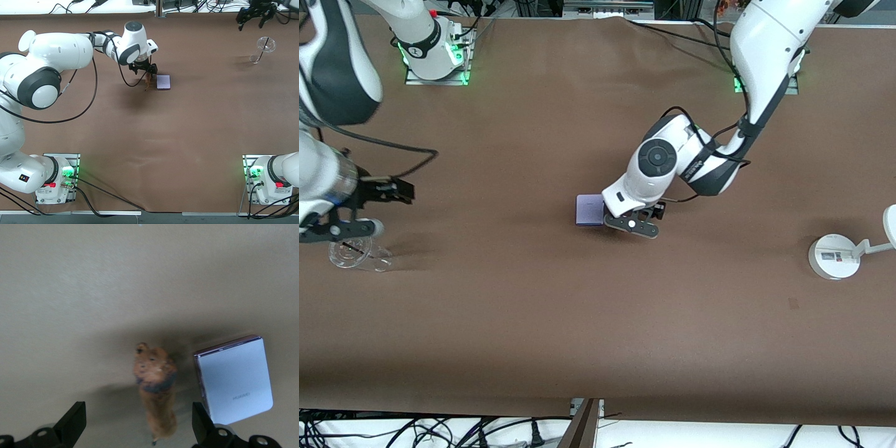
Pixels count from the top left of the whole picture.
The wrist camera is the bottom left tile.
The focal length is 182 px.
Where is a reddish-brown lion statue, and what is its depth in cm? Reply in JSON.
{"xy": [157, 396], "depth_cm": 14.8}
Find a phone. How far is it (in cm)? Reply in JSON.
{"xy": [235, 380], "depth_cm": 19.6}
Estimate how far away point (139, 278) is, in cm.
18.5
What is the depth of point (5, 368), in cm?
18.6
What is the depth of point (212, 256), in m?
0.188
